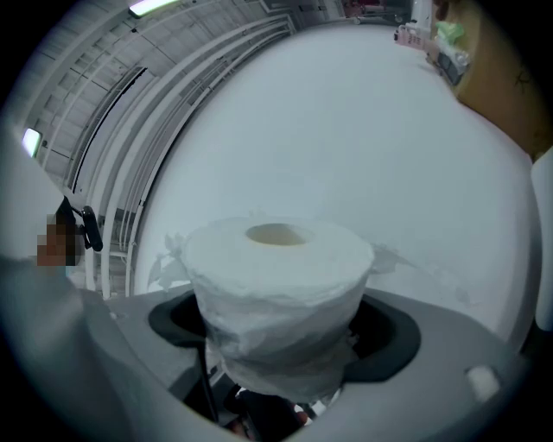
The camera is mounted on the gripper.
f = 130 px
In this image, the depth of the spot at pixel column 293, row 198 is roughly 36 cm.
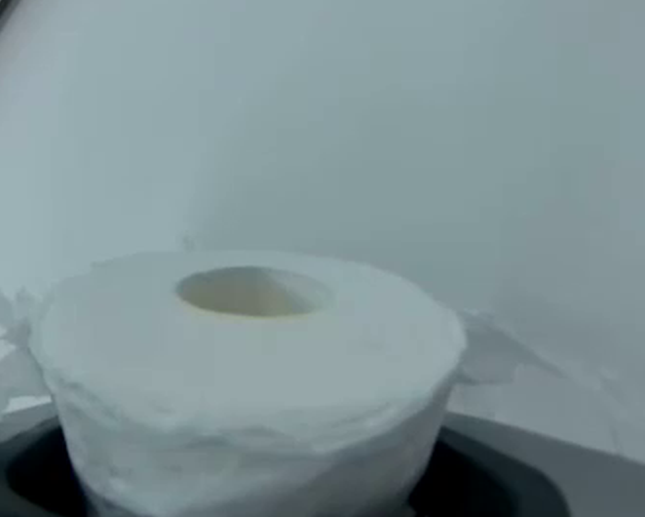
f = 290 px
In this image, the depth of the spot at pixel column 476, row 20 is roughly 30 cm.
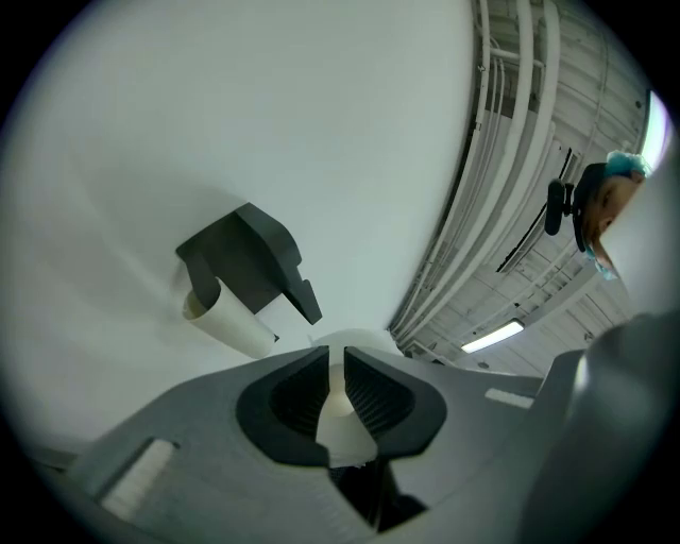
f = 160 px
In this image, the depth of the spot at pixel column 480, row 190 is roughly 102 cm.
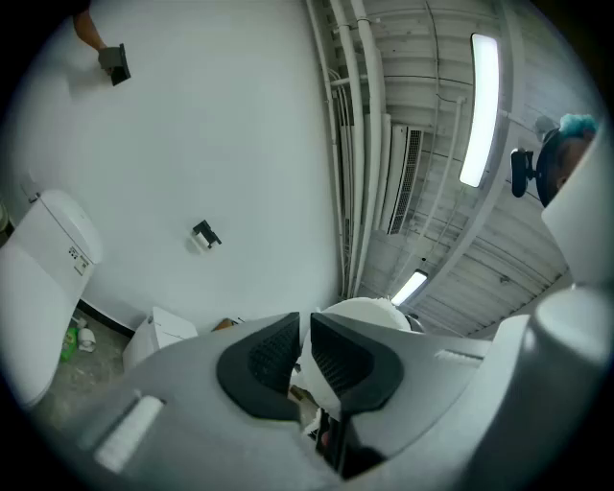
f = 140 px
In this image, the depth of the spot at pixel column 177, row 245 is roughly 80 cm.
